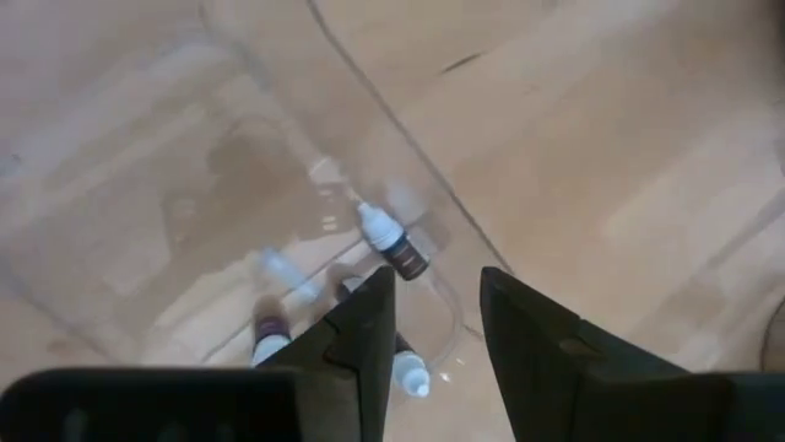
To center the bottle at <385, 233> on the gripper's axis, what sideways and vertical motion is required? Left 1.5 cm / down 2.2 cm
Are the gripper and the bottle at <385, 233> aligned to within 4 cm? Yes
